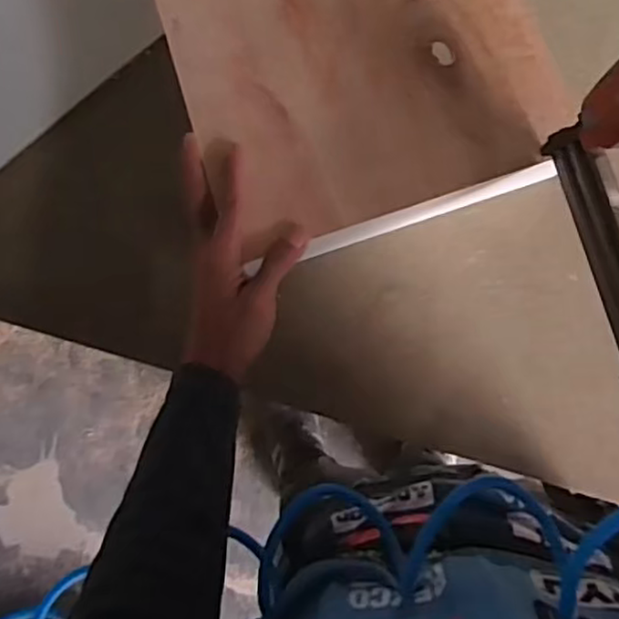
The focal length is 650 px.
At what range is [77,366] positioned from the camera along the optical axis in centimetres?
141.6

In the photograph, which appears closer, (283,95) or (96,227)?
(283,95)

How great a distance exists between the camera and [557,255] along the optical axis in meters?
0.611

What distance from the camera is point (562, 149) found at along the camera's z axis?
1.536 feet

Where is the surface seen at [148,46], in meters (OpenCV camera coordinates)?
(-0.168, -0.276, 0.652)

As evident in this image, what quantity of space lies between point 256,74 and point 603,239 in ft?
0.981

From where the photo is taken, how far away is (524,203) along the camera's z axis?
0.609 meters

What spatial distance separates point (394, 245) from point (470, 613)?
307 millimetres

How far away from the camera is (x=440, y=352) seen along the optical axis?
1.986 feet

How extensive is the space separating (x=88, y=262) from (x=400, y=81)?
340 mm

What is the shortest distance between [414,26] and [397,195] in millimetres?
150

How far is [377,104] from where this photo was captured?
20.05 inches

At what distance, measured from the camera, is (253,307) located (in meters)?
0.499

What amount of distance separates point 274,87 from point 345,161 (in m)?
0.088

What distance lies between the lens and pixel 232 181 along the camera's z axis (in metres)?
0.510

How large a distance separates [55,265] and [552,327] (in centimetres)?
46.7

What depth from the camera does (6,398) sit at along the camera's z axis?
1440 mm

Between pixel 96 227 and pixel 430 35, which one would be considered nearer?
pixel 430 35

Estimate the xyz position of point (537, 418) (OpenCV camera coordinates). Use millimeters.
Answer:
(201, 89, 592)

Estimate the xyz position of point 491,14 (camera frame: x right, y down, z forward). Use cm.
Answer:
(15.6, -25.2, 50.9)
